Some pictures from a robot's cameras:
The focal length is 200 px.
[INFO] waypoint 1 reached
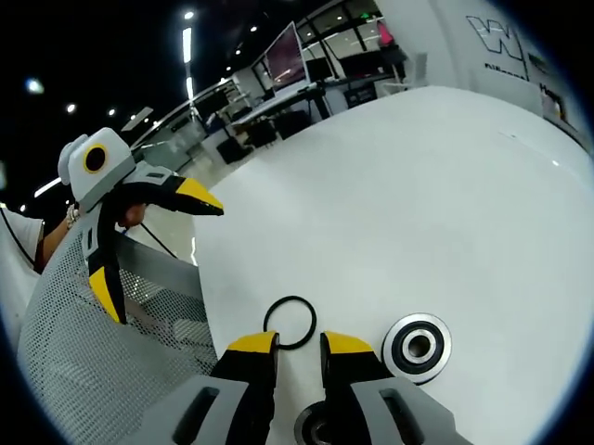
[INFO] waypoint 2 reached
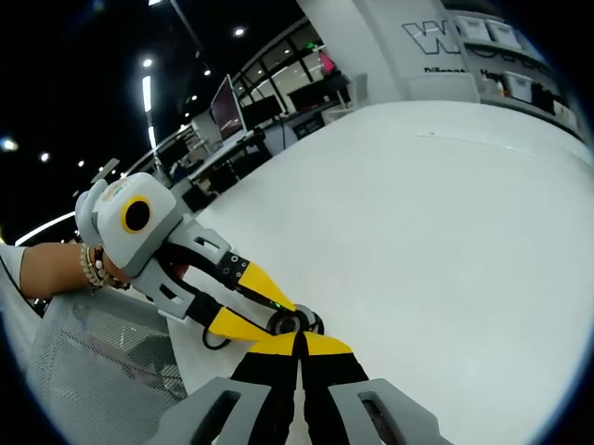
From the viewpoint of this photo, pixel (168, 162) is 252.2 cm away.
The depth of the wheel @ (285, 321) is 13.6 cm.
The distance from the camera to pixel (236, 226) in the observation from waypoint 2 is 34.0 cm.
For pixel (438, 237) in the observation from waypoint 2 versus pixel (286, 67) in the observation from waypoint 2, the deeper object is pixel (286, 67) in the observation from waypoint 2.
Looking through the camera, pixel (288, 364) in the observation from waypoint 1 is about 11.8 cm away.
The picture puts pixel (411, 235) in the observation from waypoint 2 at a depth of 16.6 cm.
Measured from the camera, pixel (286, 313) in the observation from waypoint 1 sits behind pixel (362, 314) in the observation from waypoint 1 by 2.4 cm.
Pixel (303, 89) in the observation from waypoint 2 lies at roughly 238.6 cm from the camera.
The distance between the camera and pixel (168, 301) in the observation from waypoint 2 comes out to 11.9 cm.
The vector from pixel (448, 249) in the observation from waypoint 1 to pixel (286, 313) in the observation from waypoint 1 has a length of 14.2 cm.
